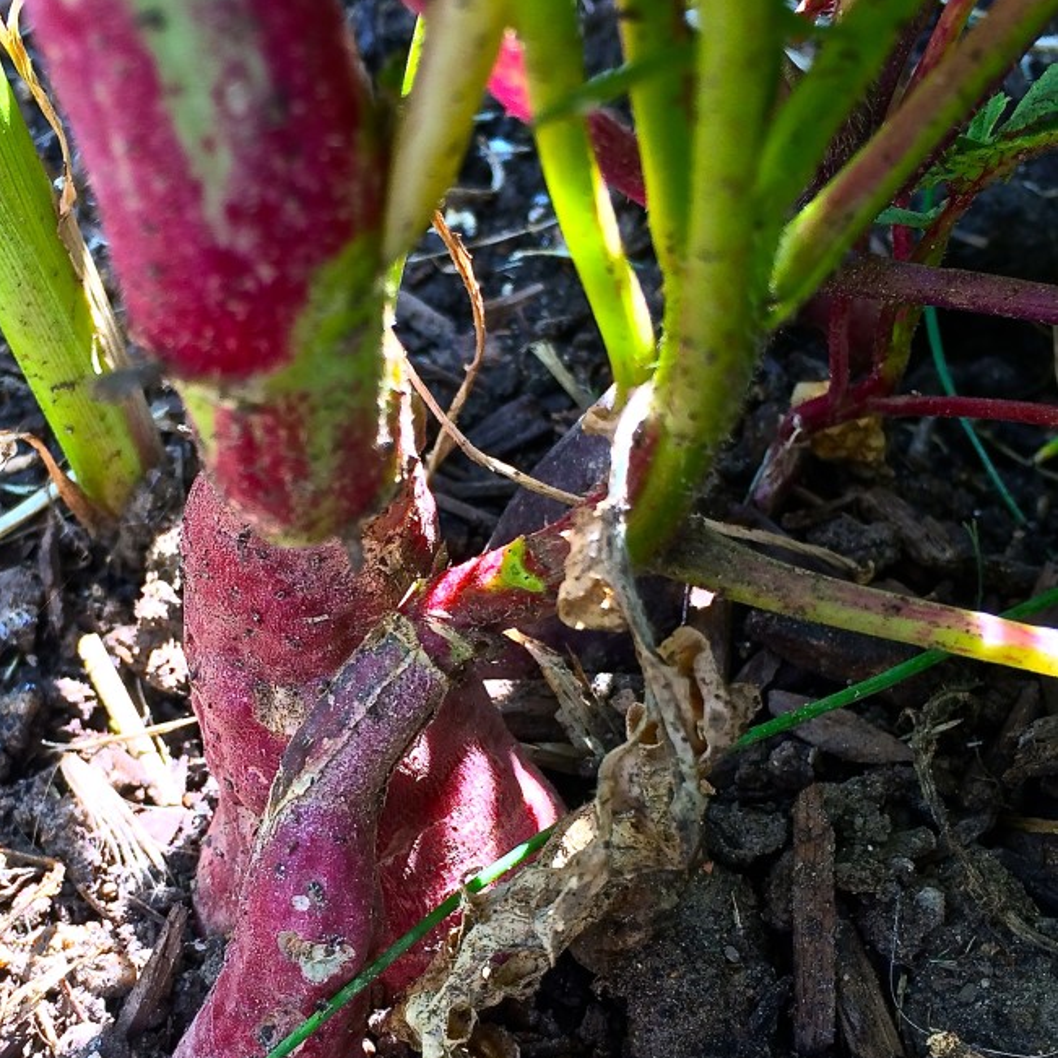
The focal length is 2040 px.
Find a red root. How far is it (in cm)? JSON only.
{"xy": [325, 803], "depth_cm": 35.5}
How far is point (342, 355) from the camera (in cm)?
28.4
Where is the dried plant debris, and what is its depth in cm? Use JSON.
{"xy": [572, 884], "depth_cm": 33.7}
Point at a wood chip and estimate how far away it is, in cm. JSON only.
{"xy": [815, 923], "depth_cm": 40.0}
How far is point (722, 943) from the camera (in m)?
0.394
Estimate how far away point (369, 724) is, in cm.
35.2
